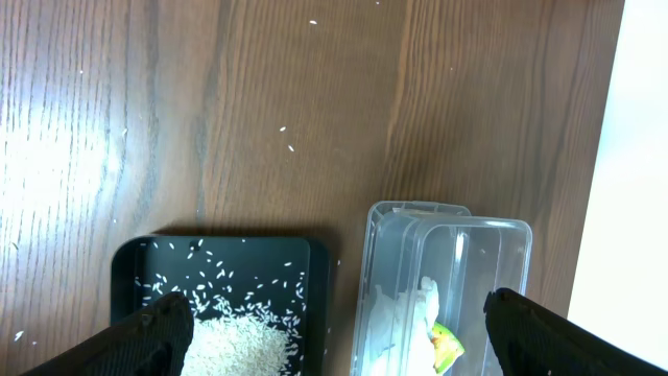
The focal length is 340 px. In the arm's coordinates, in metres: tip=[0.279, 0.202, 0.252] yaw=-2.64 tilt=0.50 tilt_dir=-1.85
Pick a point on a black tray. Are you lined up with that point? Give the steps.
Black tray: at (254, 256)
Going straight down, the gripper lands at: (242, 194)
Gap right in the image ~ 0.010 m
Gap up in the image ~ -0.063 m
Image right, in the arm's axes = (cos(yaw), sin(yaw)) = (cos(-2.64), sin(-2.64)) = (-0.877, -0.481)
Image up, in the arm's axes = (-sin(yaw), cos(yaw)) = (0.481, -0.877)
Move = gap right * image right + gap up * image up = 0.010 * (-0.877, -0.481) + (-0.063) * (0.481, -0.877) = (-0.039, 0.050) m
Goal = tip + move = (0.279, 0.202) + (-0.039, 0.050) = (0.240, 0.252) m
Length of the move = sqrt((-0.039)**2 + 0.050**2) = 0.063 m
Lined up (within 0.02 m)? 0.063 >= 0.02, so no
